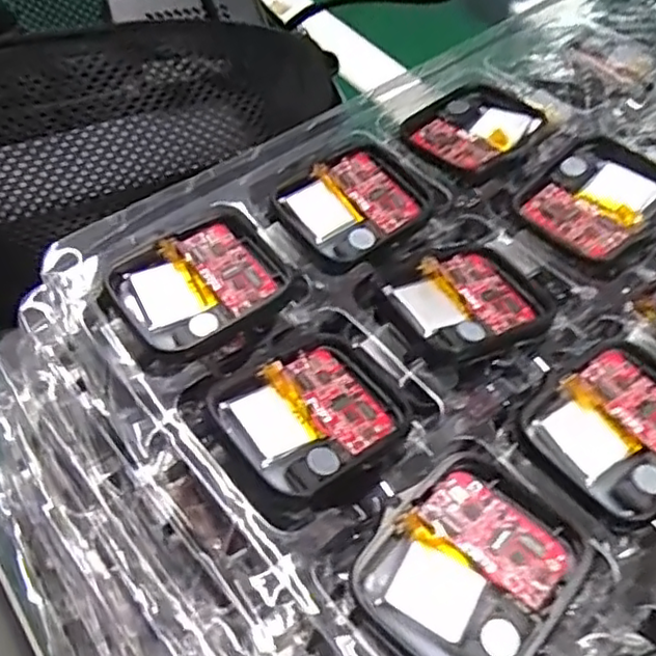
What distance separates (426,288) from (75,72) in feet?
0.581

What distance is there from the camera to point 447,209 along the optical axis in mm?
208

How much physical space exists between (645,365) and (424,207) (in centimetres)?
7.7

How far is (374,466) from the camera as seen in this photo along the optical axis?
0.157m

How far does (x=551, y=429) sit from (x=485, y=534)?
0.036 m

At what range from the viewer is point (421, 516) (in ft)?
0.479

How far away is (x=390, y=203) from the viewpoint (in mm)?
208

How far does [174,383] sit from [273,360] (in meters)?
0.025

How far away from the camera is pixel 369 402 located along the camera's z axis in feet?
0.556

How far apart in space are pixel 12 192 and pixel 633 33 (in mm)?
266

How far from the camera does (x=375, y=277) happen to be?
188mm

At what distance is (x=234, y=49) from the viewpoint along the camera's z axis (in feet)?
1.004

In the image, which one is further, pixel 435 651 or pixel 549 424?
pixel 549 424

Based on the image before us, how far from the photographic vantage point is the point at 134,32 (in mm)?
279

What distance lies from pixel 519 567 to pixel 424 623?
0.023 metres

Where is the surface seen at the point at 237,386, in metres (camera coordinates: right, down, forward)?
(-0.022, 0.014, 0.165)

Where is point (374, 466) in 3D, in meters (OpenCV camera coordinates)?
(0.011, 0.032, 0.157)

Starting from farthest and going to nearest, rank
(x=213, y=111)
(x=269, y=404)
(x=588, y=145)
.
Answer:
(x=213, y=111) > (x=588, y=145) > (x=269, y=404)

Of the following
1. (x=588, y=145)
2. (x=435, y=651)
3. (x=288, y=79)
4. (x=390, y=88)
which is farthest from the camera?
(x=288, y=79)

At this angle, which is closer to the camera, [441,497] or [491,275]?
[441,497]

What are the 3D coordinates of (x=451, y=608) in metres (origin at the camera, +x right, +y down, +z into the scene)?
(0.025, 0.056, 0.136)

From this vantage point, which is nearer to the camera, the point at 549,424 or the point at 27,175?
the point at 549,424

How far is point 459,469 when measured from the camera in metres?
0.151
